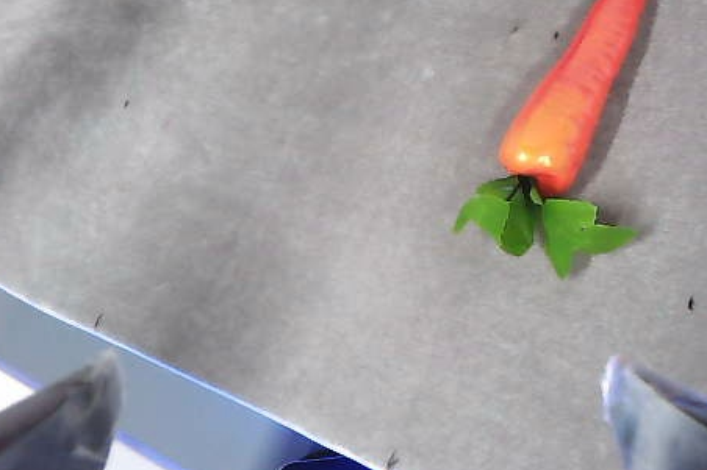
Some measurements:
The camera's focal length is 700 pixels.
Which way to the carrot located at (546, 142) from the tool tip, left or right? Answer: right
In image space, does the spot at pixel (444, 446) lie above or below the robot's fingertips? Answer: below
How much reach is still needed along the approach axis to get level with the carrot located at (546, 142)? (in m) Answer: 0.221 m
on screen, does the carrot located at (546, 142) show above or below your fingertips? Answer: above
